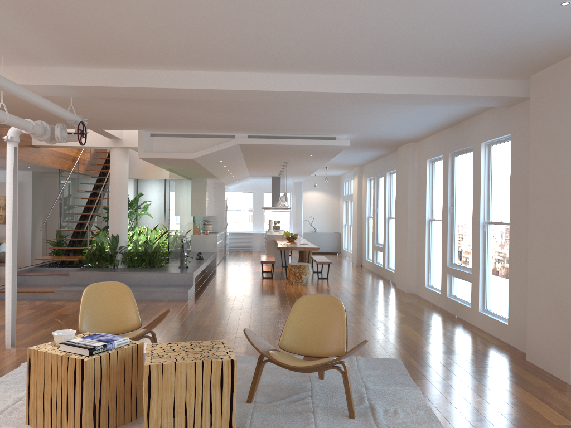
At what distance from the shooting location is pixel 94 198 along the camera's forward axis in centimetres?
1069

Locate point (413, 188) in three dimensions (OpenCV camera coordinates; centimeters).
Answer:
(230, -47, 890)

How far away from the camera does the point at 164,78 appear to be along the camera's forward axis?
4829 millimetres

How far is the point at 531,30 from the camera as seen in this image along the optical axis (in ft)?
12.0

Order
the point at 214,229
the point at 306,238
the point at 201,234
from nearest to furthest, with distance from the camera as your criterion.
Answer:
the point at 201,234
the point at 214,229
the point at 306,238

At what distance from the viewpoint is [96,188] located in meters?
11.2

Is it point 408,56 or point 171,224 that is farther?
point 171,224

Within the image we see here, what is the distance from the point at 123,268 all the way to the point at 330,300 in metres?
5.79

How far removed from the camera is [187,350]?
323 centimetres

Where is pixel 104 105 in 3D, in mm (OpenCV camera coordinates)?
(-2219, -1330, 6065)

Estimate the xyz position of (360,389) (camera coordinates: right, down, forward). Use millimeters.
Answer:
(597, 1401, 3939)

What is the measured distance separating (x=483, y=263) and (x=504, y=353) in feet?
4.59

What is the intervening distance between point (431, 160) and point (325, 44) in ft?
15.4

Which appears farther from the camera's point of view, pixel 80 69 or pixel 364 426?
pixel 80 69

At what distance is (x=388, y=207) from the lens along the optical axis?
35.9ft

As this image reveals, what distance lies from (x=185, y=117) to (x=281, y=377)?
3.97m

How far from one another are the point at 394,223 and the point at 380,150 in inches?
63.5

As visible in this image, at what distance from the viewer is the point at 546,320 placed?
179 inches

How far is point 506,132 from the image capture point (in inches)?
220

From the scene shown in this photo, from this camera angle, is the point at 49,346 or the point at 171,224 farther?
the point at 171,224

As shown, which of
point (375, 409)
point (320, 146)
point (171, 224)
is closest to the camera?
point (375, 409)

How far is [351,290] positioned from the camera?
9086mm

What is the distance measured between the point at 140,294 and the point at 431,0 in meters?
6.27
